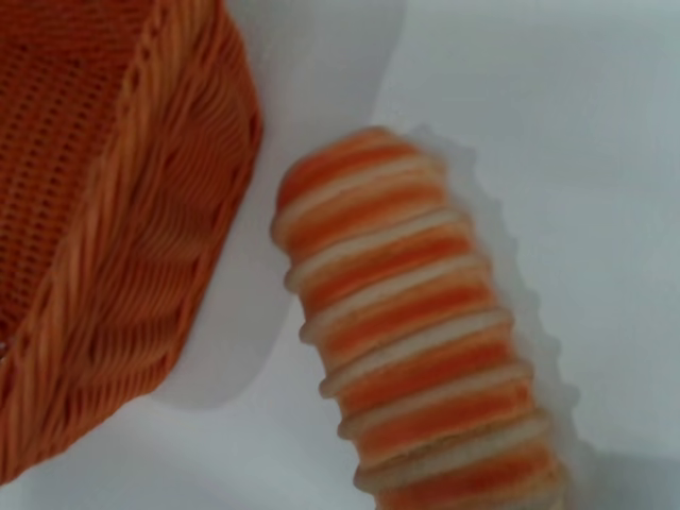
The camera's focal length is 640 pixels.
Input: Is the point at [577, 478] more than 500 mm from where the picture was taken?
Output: no
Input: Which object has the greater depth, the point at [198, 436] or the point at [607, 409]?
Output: the point at [198, 436]
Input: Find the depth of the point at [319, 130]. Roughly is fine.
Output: 276 mm
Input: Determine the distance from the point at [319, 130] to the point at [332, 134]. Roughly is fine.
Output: 7 mm
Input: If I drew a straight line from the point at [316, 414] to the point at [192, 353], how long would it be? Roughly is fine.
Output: 65 mm
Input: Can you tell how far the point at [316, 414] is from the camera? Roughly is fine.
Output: 262 mm
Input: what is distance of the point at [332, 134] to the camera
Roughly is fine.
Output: 273 mm
